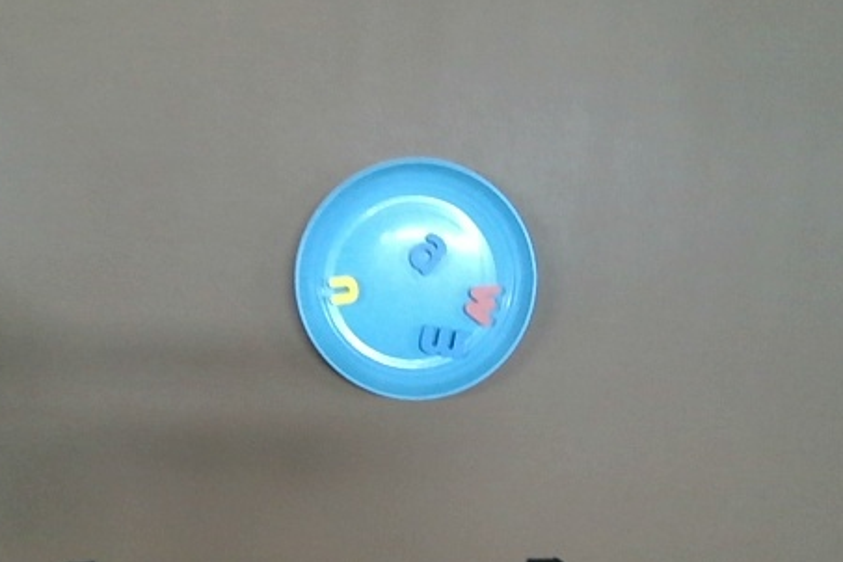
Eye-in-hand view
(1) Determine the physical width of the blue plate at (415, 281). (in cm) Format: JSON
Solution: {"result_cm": 19.5}
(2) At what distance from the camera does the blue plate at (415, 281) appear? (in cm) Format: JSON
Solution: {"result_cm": 60.8}
